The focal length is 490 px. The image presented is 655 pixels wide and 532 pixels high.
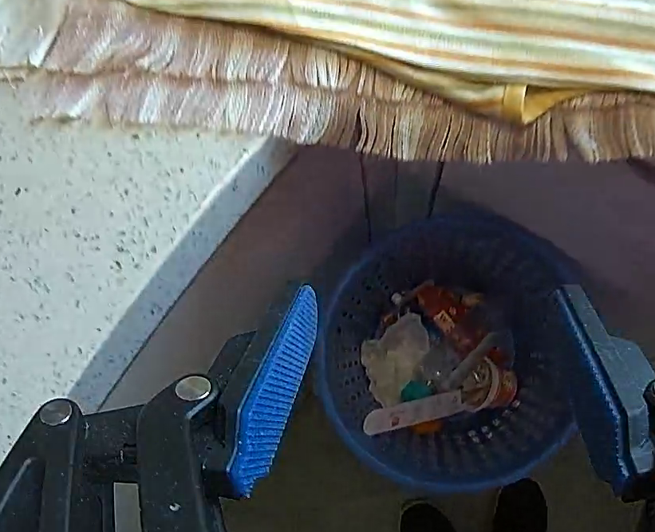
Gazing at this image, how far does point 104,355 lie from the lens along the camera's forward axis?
0.661 feet

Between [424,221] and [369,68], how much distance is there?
252 millimetres

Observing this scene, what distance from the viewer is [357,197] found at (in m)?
0.466

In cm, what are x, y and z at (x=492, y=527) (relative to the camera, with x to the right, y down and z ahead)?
(28.9, 53.3, 84.4)

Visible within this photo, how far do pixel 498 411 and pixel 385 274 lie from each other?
0.213 meters

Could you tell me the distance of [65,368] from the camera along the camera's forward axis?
19.3 cm

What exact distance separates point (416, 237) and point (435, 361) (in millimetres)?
187

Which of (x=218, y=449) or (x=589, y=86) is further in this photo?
(x=589, y=86)

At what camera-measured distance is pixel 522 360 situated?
581 mm

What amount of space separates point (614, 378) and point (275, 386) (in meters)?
0.065

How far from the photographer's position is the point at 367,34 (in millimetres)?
206

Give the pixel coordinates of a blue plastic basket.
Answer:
(508, 446)

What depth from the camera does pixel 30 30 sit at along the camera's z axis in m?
0.239

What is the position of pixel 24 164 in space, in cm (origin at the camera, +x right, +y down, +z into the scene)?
(-16.1, -4.2, 22.0)

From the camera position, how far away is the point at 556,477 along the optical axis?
83.4 centimetres

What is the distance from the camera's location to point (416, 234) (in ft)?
1.558

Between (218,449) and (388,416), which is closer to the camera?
(218,449)

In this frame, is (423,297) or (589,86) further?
(423,297)

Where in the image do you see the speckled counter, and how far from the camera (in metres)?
(29, 238), 0.210 metres
